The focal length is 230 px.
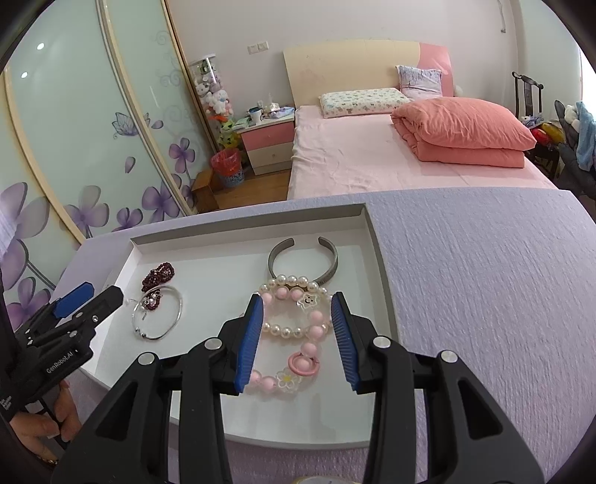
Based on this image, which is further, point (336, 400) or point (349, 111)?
point (349, 111)

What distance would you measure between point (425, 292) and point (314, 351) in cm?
10.8

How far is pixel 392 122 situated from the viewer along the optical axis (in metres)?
1.202

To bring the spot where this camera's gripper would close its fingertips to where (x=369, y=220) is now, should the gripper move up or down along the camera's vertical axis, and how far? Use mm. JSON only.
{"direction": "up", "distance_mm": 56}

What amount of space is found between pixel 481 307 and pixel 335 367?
0.453ft

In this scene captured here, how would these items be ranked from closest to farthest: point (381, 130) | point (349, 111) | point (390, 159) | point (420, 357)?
point (420, 357) → point (390, 159) → point (381, 130) → point (349, 111)

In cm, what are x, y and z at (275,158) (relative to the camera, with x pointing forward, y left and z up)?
(181.0, 18.1, 69.4)

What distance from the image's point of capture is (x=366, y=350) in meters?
0.074

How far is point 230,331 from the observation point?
0.281 ft

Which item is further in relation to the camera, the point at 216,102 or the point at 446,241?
the point at 216,102

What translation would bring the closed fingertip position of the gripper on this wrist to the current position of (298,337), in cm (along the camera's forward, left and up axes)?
(3.9, 0.0, -3.8)

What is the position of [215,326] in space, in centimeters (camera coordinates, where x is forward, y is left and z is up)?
(19.2, 7.5, -7.8)

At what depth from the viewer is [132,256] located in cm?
27.4

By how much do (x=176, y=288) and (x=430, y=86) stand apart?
2130mm

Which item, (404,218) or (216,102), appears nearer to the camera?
(404,218)

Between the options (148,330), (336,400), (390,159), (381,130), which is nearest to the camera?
(336,400)

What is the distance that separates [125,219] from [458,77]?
9.499ft

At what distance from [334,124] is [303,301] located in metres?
1.393

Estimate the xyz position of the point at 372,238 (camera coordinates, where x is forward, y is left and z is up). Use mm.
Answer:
(199, -67, 3)

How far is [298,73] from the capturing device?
1.520m

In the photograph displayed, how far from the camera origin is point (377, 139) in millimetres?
1074

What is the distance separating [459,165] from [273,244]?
1.000 m

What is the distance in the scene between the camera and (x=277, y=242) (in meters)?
0.247

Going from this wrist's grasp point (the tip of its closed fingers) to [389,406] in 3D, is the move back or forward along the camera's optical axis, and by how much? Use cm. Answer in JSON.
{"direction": "back", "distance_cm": 8.2}

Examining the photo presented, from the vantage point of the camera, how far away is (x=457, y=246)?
198mm

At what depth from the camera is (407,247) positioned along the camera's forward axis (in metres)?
0.213

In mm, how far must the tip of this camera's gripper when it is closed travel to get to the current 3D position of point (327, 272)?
76
